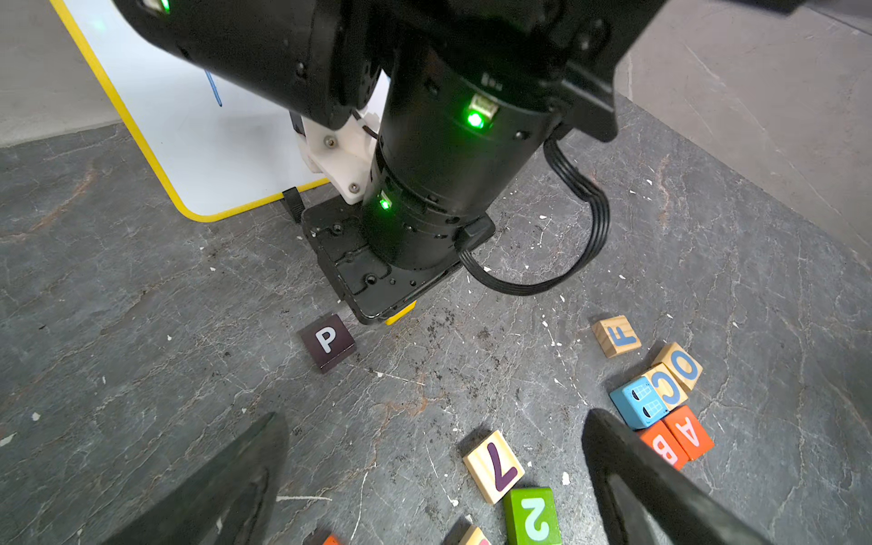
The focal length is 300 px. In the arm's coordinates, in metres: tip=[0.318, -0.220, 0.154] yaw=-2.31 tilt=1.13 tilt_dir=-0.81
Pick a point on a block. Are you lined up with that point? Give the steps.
Block: pixel (688, 431)
Where the gripper would land if lowered straight down: (404, 473)
Offset right in the image ≈ 0.223 m
Offset up in the image ≈ 0.026 m
Image right, in the arm's axes = (cos(yaw), sin(yaw)) = (cos(-2.31), sin(-2.31)) = (-0.674, -0.739)
Image up, in the arm's axes = (-sin(yaw), cos(yaw)) = (0.739, -0.674)
Move = offset right × image right + offset up × image up = 0.223 × (-0.674, -0.739) + 0.026 × (0.739, -0.674) = (-0.131, -0.182) m
New position = tip + move = (0.318, -0.220) + (-0.131, -0.182) = (0.187, -0.402) m
Distance to move = √((-0.131)² + (-0.182)²) = 0.224 m
Lined up (within 0.02 m)? 0.224 ≥ 0.02, so no
